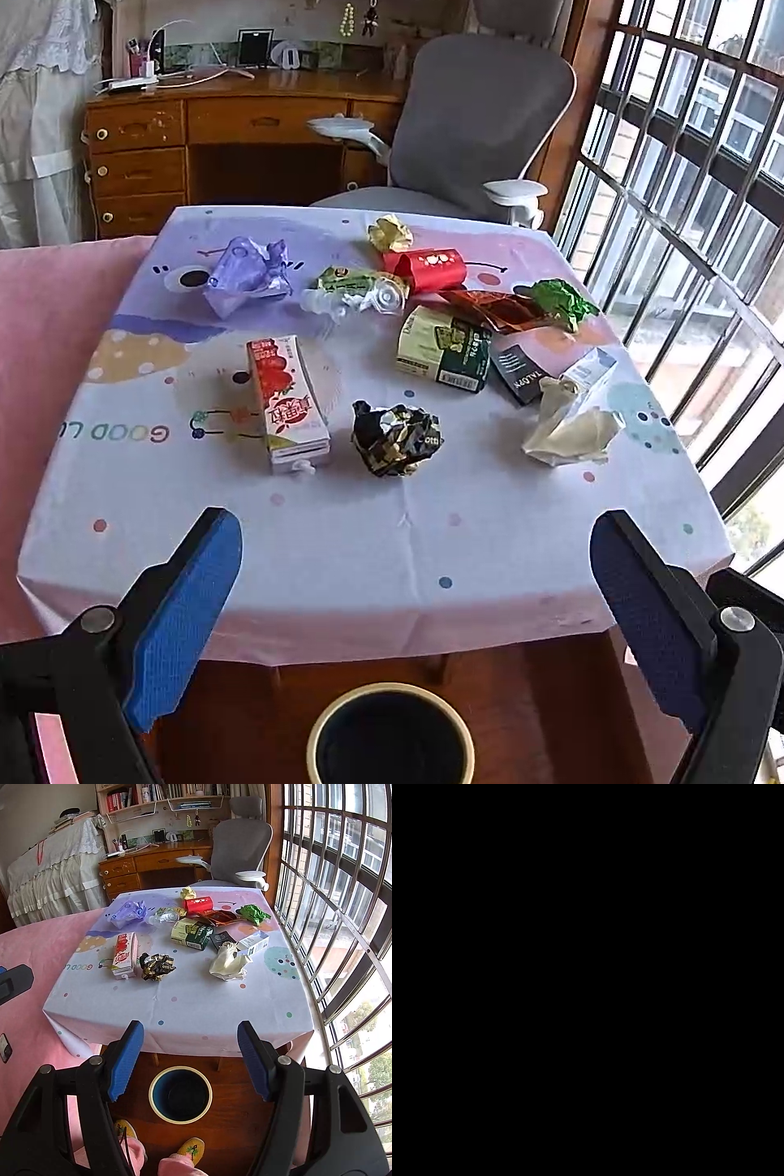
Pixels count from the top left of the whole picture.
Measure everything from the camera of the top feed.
What depth does the camera see the small white box at (589, 369) at? Answer in cm. ~54.3 centimetres
What depth does the camera see the crumpled cream paper wad at (570, 425) at? Answer in cm. ~45.3 centimetres
What depth does the camera see the crumpled black-gold wrapper ball at (396, 440) at? Answer in cm. ~41.3 centimetres
